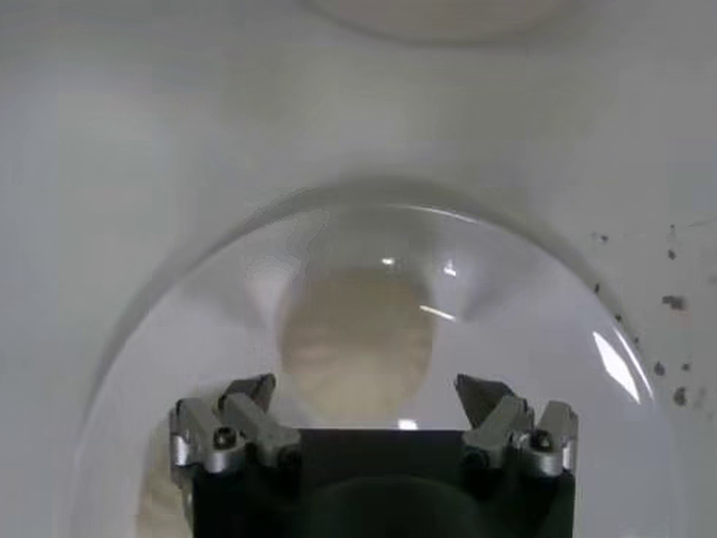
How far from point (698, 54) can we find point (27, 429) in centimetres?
46.2

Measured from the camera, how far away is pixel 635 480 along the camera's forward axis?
271mm

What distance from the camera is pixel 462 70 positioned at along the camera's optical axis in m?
0.296

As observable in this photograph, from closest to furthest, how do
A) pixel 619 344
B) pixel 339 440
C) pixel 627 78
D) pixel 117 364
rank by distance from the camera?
1. pixel 339 440
2. pixel 117 364
3. pixel 619 344
4. pixel 627 78

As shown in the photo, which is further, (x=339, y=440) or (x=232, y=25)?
(x=232, y=25)

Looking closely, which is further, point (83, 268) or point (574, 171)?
point (574, 171)

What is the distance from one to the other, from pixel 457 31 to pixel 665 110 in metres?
0.141

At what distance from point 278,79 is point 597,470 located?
0.293 metres

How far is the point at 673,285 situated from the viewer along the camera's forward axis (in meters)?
0.298

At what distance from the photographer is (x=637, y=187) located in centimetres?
30.0

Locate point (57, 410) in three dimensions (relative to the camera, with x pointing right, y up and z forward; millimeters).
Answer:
(-165, -77, 254)

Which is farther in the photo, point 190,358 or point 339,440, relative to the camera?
point 190,358

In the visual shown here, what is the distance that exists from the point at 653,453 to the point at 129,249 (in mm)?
317

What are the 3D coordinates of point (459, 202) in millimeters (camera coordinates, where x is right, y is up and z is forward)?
(60, 40, 288)

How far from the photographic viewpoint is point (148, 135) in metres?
0.274

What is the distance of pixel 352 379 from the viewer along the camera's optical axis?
10.55 inches

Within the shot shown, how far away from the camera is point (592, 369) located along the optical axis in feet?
0.896

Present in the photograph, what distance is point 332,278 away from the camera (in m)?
0.265

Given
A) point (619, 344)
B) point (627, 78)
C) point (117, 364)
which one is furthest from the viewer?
point (627, 78)

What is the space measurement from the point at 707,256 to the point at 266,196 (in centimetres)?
27.4

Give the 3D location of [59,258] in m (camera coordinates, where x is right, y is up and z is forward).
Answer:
(-0.169, 0.006, 0.262)

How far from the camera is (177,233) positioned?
27.0cm

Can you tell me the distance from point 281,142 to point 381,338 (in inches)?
5.05
